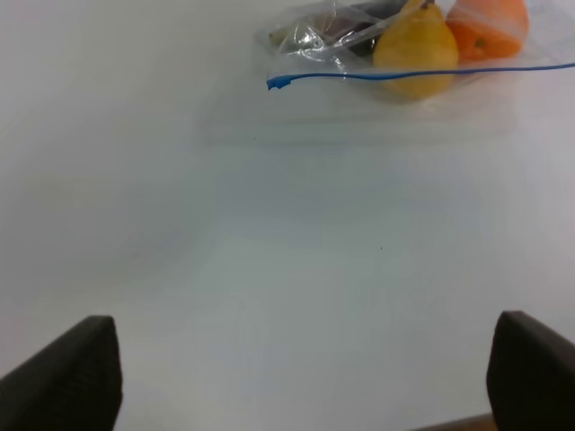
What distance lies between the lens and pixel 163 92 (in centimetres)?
52.4

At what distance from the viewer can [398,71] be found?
50.5 cm

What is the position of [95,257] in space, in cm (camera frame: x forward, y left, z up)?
(41.5, 14.9, -2.9)

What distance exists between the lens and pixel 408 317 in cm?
40.0

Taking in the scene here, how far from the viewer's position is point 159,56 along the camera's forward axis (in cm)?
55.3

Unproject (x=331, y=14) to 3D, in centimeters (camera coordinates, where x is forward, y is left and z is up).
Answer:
(52.2, -3.7, 19.4)

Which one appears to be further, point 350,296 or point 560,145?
point 560,145

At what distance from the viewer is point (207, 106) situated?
0.516 metres

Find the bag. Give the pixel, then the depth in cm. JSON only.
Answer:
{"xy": [394, 46], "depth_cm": 49.8}

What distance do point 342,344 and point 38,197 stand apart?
0.270 metres

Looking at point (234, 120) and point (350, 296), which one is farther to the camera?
point (234, 120)

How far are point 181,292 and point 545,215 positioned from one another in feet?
1.005

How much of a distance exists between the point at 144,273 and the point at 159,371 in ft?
0.256

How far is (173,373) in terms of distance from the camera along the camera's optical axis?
365 millimetres

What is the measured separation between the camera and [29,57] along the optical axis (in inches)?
21.28

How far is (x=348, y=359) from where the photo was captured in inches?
14.88

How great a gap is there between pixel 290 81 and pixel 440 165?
165 mm
